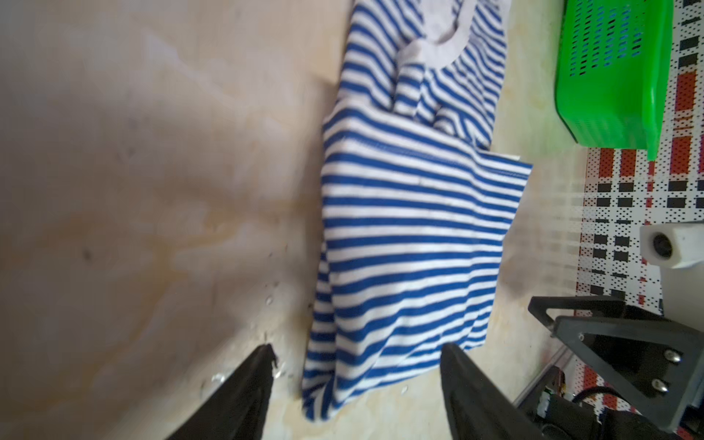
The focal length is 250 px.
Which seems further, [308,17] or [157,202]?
[308,17]

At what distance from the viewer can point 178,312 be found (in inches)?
3.64

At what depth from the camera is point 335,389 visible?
114mm

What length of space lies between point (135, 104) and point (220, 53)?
3.5cm

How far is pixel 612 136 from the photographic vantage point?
0.383 meters

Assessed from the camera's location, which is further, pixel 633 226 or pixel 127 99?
pixel 633 226

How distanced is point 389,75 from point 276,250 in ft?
0.351

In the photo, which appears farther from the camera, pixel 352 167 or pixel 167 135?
pixel 352 167

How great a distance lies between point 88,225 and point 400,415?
20.3 cm

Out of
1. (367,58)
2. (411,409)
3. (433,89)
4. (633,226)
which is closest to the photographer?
(367,58)

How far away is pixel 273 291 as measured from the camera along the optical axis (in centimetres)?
11.5

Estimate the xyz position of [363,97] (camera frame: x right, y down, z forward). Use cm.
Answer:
(0.4, -5.8, 12.8)

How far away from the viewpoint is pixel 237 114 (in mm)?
101

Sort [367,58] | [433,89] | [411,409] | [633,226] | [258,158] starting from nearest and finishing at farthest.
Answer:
1. [258,158]
2. [367,58]
3. [433,89]
4. [411,409]
5. [633,226]

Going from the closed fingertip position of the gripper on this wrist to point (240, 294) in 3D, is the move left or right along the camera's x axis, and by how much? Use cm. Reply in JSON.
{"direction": "left", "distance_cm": 4.9}

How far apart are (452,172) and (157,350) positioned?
0.536 ft

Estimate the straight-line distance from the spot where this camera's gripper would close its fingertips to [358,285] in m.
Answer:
0.031

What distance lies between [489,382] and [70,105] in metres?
0.145

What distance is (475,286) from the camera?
0.192 m

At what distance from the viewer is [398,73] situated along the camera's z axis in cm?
14.0

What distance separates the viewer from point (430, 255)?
0.144m

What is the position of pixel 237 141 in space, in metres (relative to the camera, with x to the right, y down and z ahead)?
(-0.049, -0.029, 0.101)

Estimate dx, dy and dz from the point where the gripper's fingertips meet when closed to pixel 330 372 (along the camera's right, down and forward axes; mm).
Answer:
(-12, 23, 31)

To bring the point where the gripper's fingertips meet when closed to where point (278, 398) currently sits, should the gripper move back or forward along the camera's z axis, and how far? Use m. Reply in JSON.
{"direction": "forward", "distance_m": 0.025}

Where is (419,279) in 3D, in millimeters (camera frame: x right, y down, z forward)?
(36, 33, 139)

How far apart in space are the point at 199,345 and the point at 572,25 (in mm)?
543

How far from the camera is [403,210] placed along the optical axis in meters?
0.132
